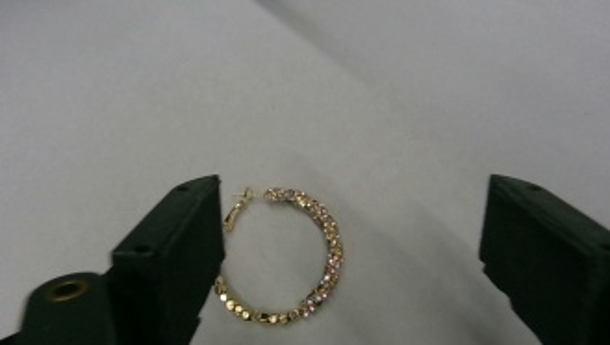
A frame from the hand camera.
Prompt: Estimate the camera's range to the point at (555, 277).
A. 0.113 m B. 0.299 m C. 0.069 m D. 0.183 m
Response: C. 0.069 m

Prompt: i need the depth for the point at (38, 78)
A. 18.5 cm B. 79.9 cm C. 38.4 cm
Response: A. 18.5 cm

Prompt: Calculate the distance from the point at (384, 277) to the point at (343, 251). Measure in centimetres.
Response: 1.5 cm

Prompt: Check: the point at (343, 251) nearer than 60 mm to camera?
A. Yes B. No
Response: B. No

